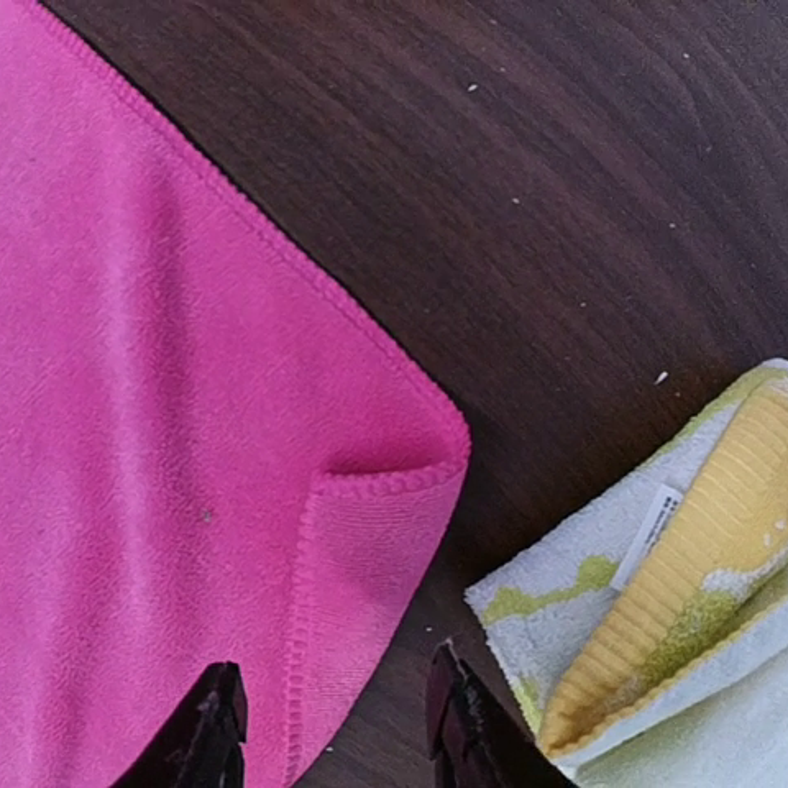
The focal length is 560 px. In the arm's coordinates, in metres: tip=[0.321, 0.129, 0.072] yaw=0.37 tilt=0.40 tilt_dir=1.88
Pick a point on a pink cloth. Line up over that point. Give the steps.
Pink cloth: pixel (114, 452)
Going straight down, the gripper lands at: (331, 582)
Error right in the picture ≈ -0.061 m
Error up in the picture ≈ 0.038 m
Picture right, in the arm's axes = (cos(yaw), sin(yaw)) = (cos(0.37), sin(0.37)) = (0.932, 0.362)
Picture up, in the arm's axes = (-sin(yaw), cos(yaw)) = (-0.362, 0.932)
Move = error right × picture right + error up × picture up = -0.061 × (0.932, 0.362) + 0.038 × (-0.362, 0.932) = (-0.071, 0.013) m
Target = tip + move = (0.321, 0.129) + (-0.071, 0.013) = (0.250, 0.142) m
Length of the move = √((-0.071)² + 0.013²) = 0.072 m
Lined up before the move (within 0.02 m)? 0.072 ≥ 0.02, so no
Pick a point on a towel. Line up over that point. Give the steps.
Towel: pixel (668, 632)
Going straight down, the gripper lands at: (331, 582)
Error right in the picture ≈ 0.085 m
Error up in the picture ≈ -0.010 m
Picture right, in the arm's axes = (cos(yaw), sin(yaw)) = (cos(0.37), sin(0.37)) = (0.932, 0.362)
Picture up, in the arm's axes = (-sin(yaw), cos(yaw)) = (-0.362, 0.932)
Move = error right × picture right + error up × picture up = 0.085 × (0.932, 0.362) + (-0.010) × (-0.362, 0.932) = (0.083, 0.021) m
Target = tip + move = (0.321, 0.129) + (0.083, 0.021) = (0.404, 0.150) m
Length of the move = √(0.083² + 0.021²) = 0.086 m
Lined up before the move (within 0.02 m)? 0.086 ≥ 0.02, so no
